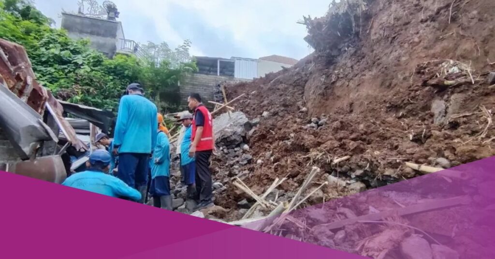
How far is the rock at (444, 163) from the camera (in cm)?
271.1
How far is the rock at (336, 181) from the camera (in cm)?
326.6
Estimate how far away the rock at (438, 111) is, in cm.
379.7
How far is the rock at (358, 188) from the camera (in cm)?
309.8
